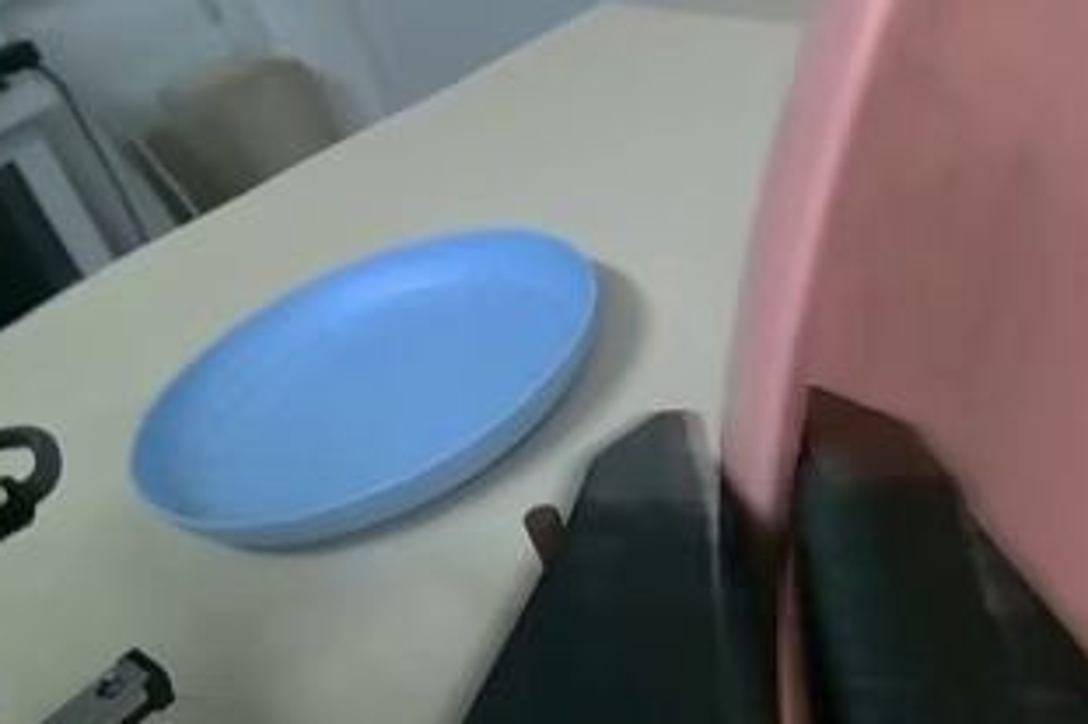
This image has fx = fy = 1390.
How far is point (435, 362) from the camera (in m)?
0.562
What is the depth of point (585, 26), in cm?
91.2
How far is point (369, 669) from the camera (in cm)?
41.7
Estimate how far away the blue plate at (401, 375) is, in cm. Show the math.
Physical size ~ 19.1 cm
Opposite edges: (149, 502), (596, 278)
Size in the image = sqrt((596 - 149)**2 + (502 - 278)**2) = 500 px
Distance from the camera = focal length * physical size / size in the image = 1390 * 19.1 / 500 = 53.1 cm
